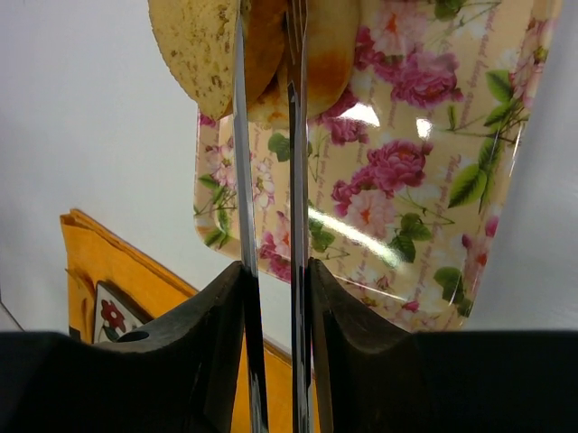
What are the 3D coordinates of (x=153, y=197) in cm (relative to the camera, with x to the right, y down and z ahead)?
(-13.3, -2.1, 34.5)

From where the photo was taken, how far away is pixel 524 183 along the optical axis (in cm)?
16.7

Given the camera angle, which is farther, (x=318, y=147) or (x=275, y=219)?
(x=275, y=219)

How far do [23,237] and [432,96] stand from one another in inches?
25.90

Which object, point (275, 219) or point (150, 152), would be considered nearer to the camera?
point (275, 219)

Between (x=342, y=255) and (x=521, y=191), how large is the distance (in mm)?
105

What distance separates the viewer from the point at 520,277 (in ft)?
0.57

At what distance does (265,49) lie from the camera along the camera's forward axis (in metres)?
0.14

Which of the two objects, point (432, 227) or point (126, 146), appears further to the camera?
point (126, 146)

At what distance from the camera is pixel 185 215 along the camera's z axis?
0.32 meters

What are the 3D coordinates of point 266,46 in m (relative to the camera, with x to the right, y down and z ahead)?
(-0.009, -0.067, 0.138)

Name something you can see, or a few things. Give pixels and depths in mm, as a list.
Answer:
- larger tan bread slice (200, 45): 187 mm

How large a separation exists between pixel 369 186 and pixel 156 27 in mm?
152

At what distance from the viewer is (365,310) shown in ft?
0.29

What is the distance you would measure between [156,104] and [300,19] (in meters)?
0.23

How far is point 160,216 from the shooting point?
343 millimetres

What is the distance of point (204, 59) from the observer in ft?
0.62

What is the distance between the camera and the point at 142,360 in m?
0.04
